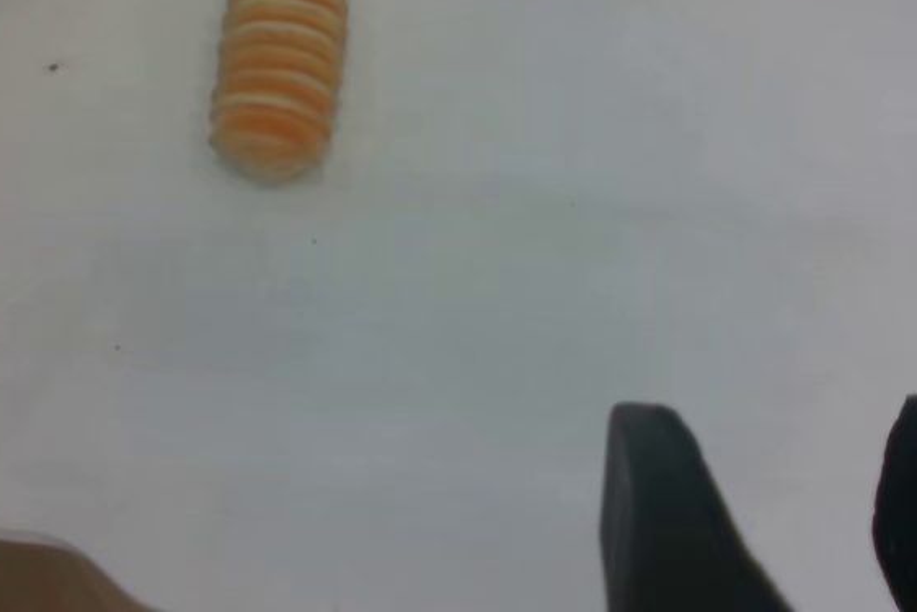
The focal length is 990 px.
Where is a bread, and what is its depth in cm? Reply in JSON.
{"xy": [284, 39], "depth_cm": 49.9}
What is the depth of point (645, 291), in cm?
47.6
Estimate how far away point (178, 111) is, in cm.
52.6
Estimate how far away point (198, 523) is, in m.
0.417
